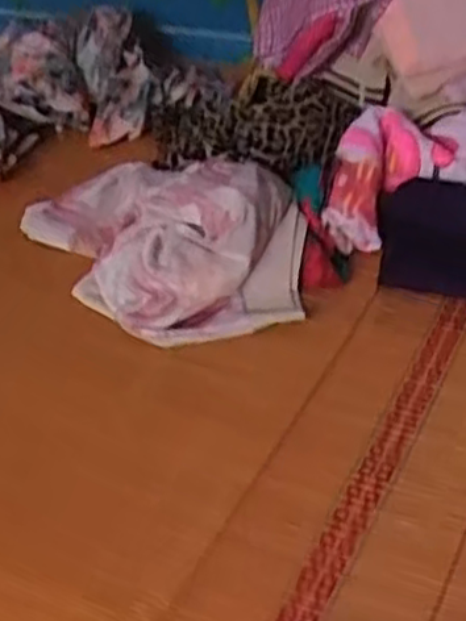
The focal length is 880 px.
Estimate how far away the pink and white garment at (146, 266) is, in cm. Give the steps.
Opposite edges: (20, 228), (306, 228)
Real span ≈ 27.7 cm
Apparent span = 306 − 20 = 286 px
Depth = focal length × real span / apparent span = 880 × 27.7 / 286 = 85.2 cm
